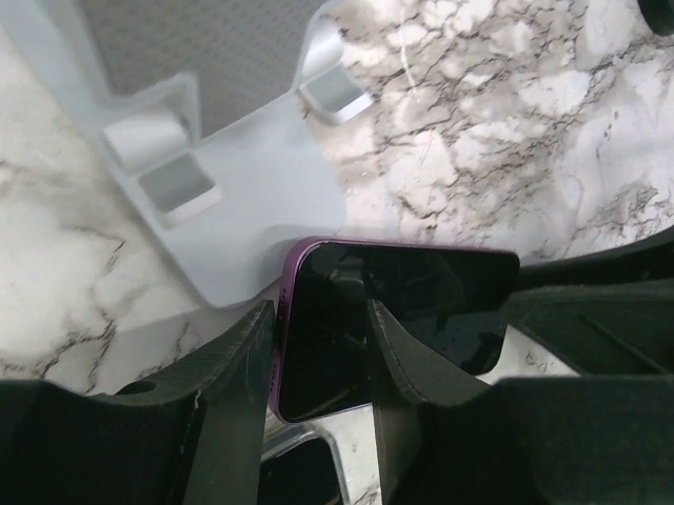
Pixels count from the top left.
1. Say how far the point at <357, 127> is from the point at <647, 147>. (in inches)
Around 11.2 inches
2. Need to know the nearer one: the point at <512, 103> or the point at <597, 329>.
The point at <597, 329>
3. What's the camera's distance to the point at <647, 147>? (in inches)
Around 12.9 inches
